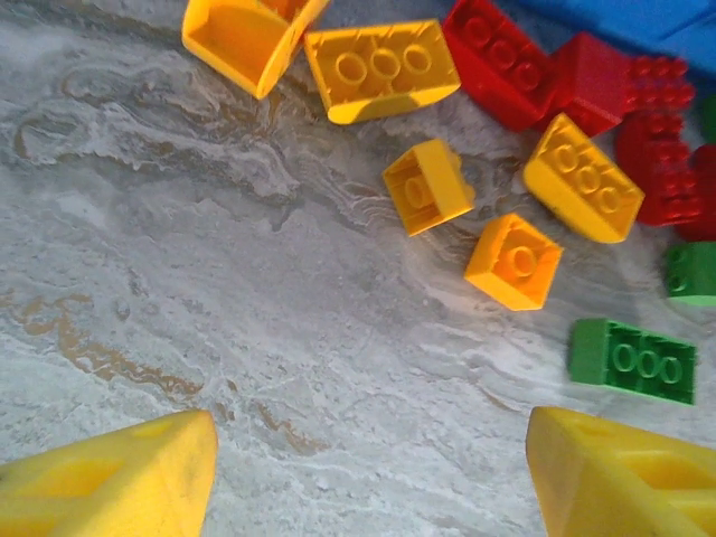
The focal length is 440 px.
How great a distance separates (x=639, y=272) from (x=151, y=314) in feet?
0.828

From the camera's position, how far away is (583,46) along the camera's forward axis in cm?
21.2

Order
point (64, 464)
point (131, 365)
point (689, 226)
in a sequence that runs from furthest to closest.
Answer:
point (689, 226) → point (131, 365) → point (64, 464)

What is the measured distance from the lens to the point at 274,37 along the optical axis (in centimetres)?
14.9

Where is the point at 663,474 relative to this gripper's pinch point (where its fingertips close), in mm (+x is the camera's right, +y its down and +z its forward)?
(47, -2, -23)

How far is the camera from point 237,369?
16.5 cm

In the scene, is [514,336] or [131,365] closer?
[131,365]

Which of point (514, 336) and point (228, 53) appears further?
point (514, 336)

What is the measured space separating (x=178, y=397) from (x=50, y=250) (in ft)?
0.220

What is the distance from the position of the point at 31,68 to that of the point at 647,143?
28.7 centimetres

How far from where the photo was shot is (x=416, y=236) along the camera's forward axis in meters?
0.200

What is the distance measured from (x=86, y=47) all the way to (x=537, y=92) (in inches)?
7.60

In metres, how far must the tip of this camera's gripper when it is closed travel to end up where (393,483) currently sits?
0.104

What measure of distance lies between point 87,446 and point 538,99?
219 millimetres

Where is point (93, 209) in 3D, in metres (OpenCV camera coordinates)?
(-0.096, -0.021, 0.155)

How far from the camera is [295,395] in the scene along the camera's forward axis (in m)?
0.172

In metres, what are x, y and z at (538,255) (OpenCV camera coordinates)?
(0.080, -0.006, 0.200)

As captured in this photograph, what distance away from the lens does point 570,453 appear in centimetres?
7.4

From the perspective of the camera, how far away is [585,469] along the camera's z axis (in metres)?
0.069

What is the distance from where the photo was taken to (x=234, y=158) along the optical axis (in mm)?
176

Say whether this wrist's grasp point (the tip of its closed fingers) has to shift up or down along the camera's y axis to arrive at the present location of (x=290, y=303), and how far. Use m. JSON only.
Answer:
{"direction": "up", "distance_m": 0.021}

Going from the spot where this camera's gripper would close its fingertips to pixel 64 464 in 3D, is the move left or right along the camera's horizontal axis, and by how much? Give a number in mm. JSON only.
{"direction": "left", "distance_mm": 49}

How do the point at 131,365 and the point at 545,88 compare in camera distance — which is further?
the point at 545,88

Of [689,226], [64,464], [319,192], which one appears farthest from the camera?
[689,226]

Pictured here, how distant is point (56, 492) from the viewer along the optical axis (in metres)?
0.064

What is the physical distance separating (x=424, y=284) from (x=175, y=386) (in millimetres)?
110

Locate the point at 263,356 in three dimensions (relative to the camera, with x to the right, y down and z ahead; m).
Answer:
(-0.039, 0.034, 0.169)
